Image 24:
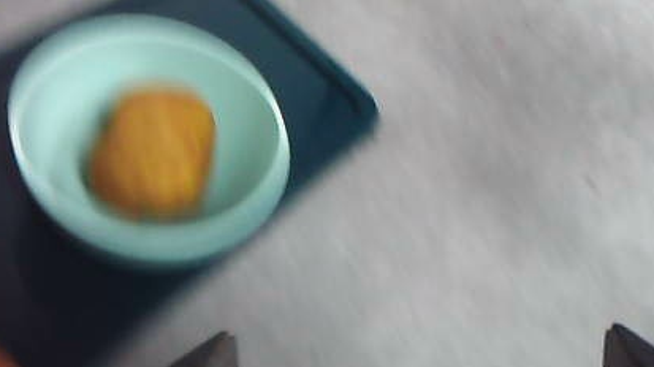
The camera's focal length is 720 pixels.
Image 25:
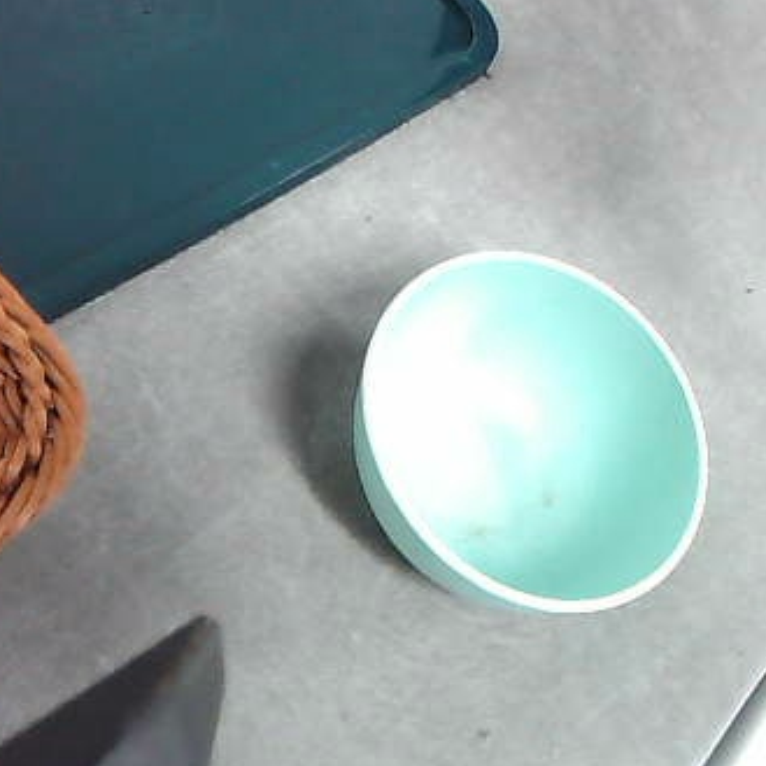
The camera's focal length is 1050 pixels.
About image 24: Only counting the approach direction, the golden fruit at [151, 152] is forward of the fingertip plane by 22.1cm.
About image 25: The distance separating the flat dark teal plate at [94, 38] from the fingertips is 32.9cm.
